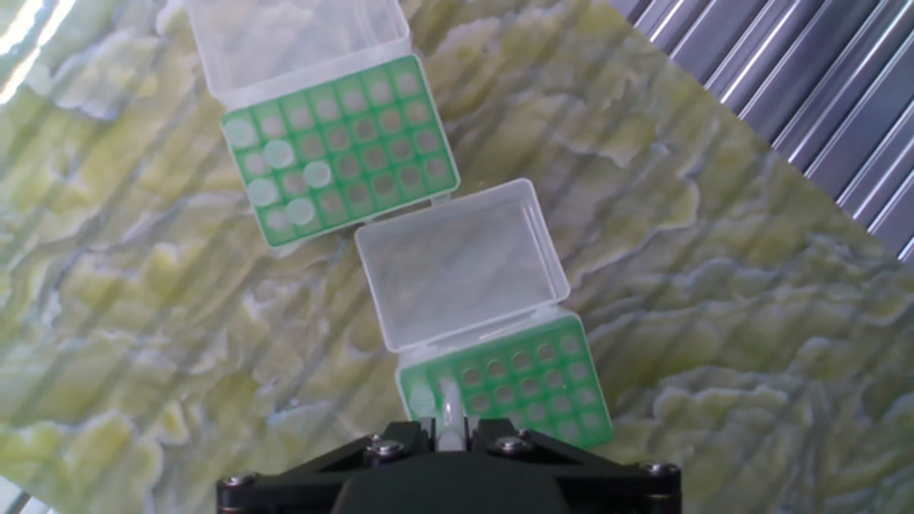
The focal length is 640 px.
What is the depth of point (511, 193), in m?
0.455
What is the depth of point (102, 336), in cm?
51.5
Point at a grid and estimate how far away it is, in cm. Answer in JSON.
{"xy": [340, 150], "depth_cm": 38.5}
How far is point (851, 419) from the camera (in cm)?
58.4
